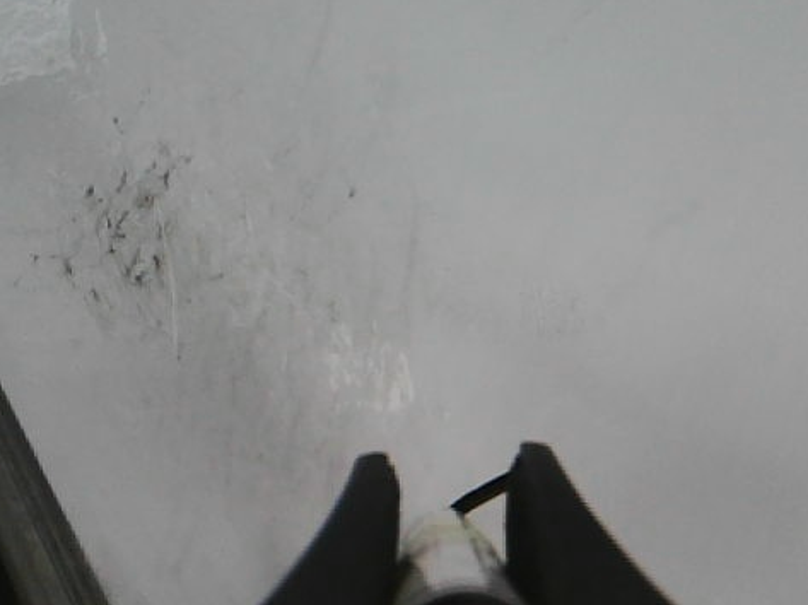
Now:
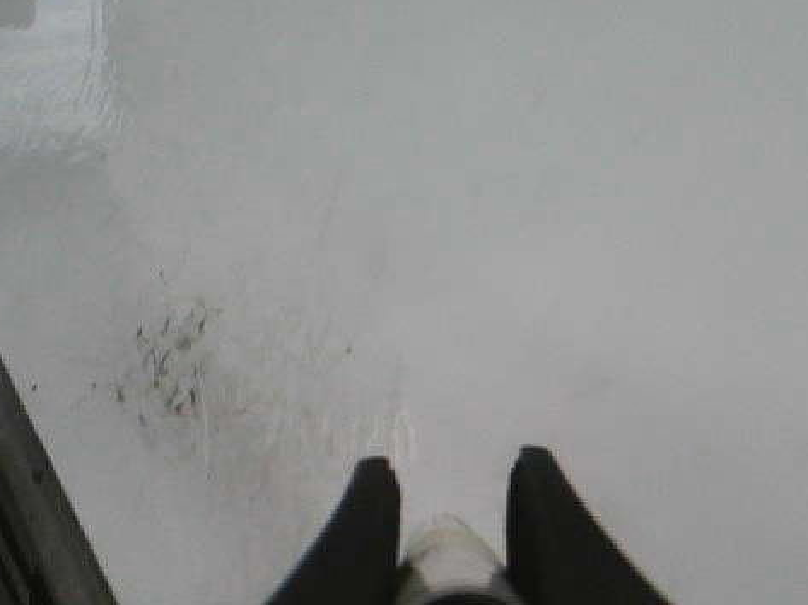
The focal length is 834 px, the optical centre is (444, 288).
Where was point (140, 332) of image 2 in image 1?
[92, 191]
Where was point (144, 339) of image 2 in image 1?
[96, 199]
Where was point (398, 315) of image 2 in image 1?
[417, 145]
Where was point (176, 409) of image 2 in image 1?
[137, 279]
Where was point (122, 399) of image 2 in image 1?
[70, 272]
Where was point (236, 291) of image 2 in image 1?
[208, 134]
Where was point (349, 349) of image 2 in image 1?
[354, 192]
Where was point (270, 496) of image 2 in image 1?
[257, 378]
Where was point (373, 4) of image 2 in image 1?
out of view
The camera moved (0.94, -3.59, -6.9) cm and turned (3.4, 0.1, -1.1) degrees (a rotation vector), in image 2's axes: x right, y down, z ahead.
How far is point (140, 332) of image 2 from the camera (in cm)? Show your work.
Same point in image 1: (92, 191)
Lens distortion: small
With the camera's turn undone = (92, 191) rotated by (-3.4, -0.1, 1.1) degrees = (94, 234)
Shift in y = 234 − 332 = -98 px
Pixels from centre = 234 − 288 = -54 px
Depth = (focal length × move down − pixels from centre × move ahead) ÷ shift = (834 × (-3.59) − (-54) × (-6.9)) ÷ (-98) = (-2994.06 − 372.6) ÷ (-98) = -3366.66 ÷ (-98) = 34.4 cm
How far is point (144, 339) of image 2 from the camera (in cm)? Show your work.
Same point in image 1: (96, 199)
Lens distortion: small
With the camera's turn undone = (96, 199) rotated by (-3.4, -0.1, 1.1) degrees = (97, 242)
Shift in y = 242 − 339 = -97 px
Pixels from centre = 242 − 288 = -46 px
Depth = (focal length × move down − pixels from centre × move ahead) ÷ shift = (834 × (-3.59) − (-46) × (-6.9)) ÷ (-97) = (-2994.06 − 317.4) ÷ (-97) = -3311.46 ÷ (-97) = 34.1 cm
